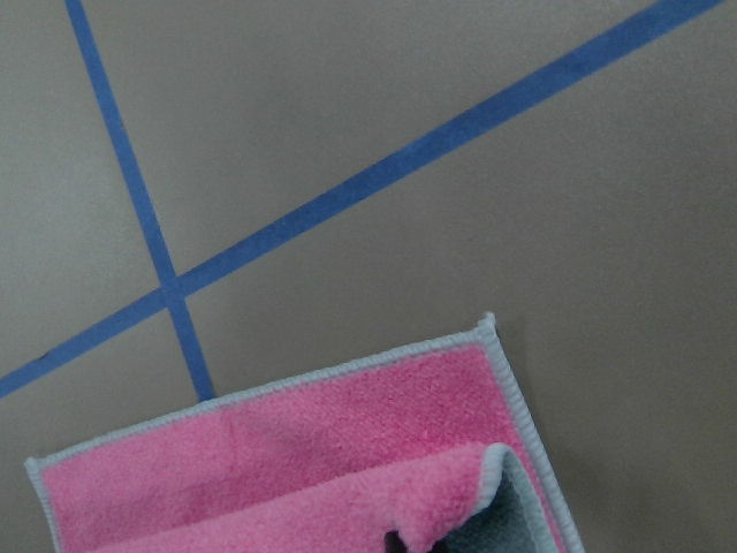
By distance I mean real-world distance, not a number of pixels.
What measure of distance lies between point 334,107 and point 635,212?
11.4 centimetres

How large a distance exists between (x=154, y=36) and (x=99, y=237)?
98 millimetres

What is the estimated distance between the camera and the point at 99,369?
25.5 centimetres

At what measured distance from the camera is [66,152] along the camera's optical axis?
10.45 inches

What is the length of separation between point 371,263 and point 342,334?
0.097 ft

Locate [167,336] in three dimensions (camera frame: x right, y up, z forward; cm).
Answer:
(-9.0, -2.8, 23.8)

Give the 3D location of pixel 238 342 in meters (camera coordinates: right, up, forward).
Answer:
(-0.054, -0.028, 0.223)

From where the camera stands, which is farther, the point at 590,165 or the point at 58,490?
the point at 58,490

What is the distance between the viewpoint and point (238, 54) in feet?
0.734

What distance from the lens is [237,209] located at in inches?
8.79

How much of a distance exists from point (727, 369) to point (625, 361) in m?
0.027

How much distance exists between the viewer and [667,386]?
6.30 inches

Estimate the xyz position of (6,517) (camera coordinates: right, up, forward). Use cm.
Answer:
(-19.4, -13.0, 28.3)

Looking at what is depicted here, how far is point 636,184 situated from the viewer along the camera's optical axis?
0.164 meters

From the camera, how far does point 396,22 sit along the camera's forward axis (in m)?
0.195

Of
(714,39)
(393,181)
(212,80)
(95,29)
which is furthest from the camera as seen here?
(95,29)

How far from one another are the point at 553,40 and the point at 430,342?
0.356ft

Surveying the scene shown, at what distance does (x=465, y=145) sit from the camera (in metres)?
0.185

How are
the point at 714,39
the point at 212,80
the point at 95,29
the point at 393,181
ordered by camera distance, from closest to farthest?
1. the point at 714,39
2. the point at 393,181
3. the point at 212,80
4. the point at 95,29

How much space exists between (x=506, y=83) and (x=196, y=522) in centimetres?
21.2

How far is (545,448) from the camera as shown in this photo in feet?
0.570

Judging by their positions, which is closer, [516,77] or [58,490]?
[516,77]

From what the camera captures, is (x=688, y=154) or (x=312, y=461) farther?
(x=312, y=461)
